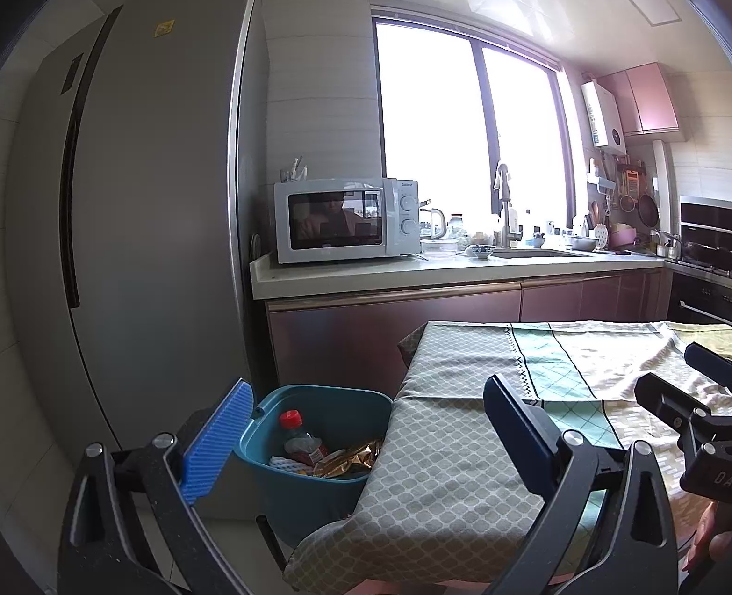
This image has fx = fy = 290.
1. From the camera's point of view, is the white microwave at pixel [345, 220] or the gold wrapper at pixel [350, 458] farther away?
[A] the gold wrapper [B] the white microwave
[B] the white microwave
2. Along the camera's viewing axis, how much farther is the counter at pixel [411, 272] than the tall grey fridge at pixel [145, 228]?
[A] 2.4 inches [B] 18.4 inches [C] 4.8 inches [D] 9.4 inches
[D] 9.4 inches
3. camera to the red cap at pixel [290, 419] distance pls
[A] 15.2 inches [B] 9.5 inches
[A] 15.2 inches
